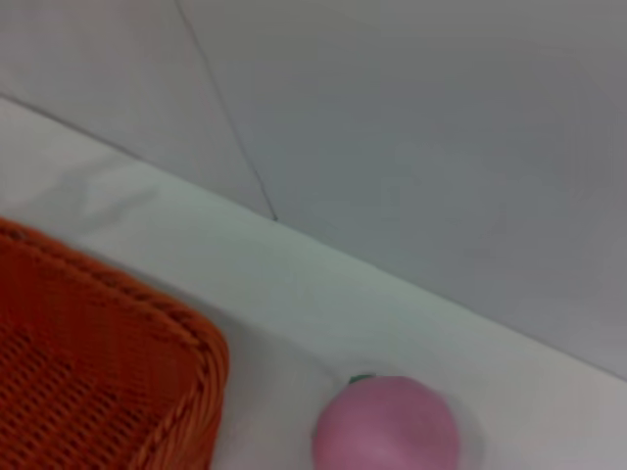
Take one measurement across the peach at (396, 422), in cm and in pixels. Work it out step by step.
Physical span: about 6.6 cm
Endpoints: (317, 422), (456, 422)
Apparent span = 456 - 317 = 139 px
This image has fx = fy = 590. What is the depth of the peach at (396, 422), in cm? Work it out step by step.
Depth = focal length * physical span / apparent span = 590 * 6.6 / 139 = 28.0 cm
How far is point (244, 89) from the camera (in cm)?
31.9
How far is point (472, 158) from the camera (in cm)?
24.9
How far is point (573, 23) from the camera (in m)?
0.181
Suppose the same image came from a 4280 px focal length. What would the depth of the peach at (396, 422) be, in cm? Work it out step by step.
Depth = focal length * physical span / apparent span = 4280 * 6.6 / 139 = 203.2 cm
